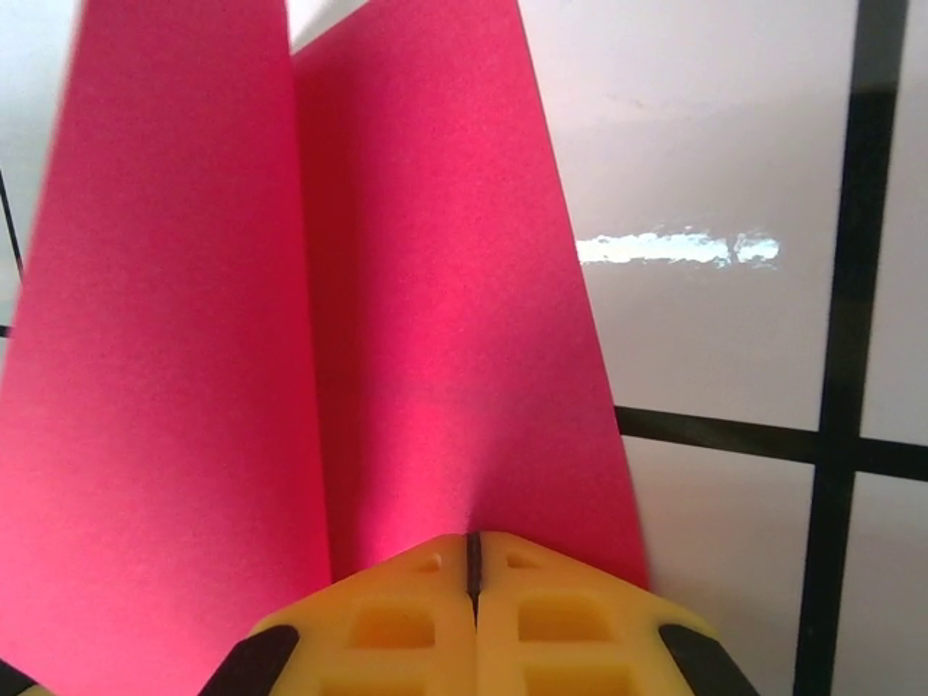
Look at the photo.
As the gripper's camera sees it, which way, up or down, to aim at the paper @ 437,321? Reply in plain English.
Answer: Pointing the TCP at the paper @ 437,321 means moving it in the image up.
How far away from the viewer does the paper @ 437,321 sit? Round it. Reply in plain English.
Answer: The camera depth at the paper @ 437,321 is 9 centimetres.
